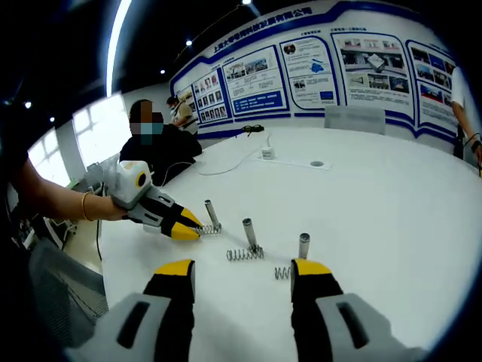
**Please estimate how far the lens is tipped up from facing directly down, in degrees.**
64 degrees

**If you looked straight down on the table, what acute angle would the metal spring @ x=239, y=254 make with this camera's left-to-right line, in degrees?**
6 degrees

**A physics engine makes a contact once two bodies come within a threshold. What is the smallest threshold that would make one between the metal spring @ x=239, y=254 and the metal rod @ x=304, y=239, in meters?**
0.06 metres

